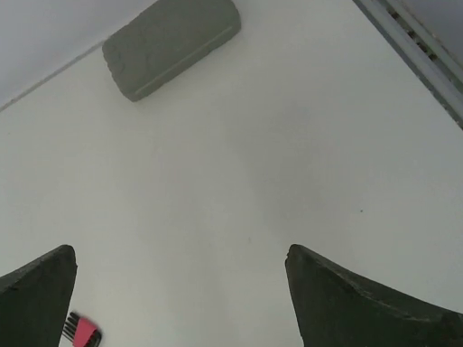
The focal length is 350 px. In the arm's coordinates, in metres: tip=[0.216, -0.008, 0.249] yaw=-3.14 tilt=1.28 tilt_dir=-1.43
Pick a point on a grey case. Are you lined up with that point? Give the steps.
Grey case: at (182, 26)
Where the gripper would land, going straight down: (277, 303)
Gap right in the image: about -0.087 m
Gap up in the image: about 0.371 m
Image right, in the arm's axes = (cos(yaw), sin(yaw)) = (cos(-3.14), sin(-3.14)) = (-1.000, -0.002)
Image up, in the arm's axes = (-sin(yaw), cos(yaw)) = (0.002, -1.000)
Move = gap right * image right + gap up * image up = -0.087 * (-1.000, -0.002) + 0.371 * (0.002, -1.000) = (0.088, -0.371) m
New position = tip + move = (0.216, -0.008) + (0.088, -0.371) = (0.304, -0.379) m
Distance to move = sqrt(0.088^2 + (-0.371)^2) = 0.381 m
Lined up (within 0.02 m)? 0.381 >= 0.02, so no
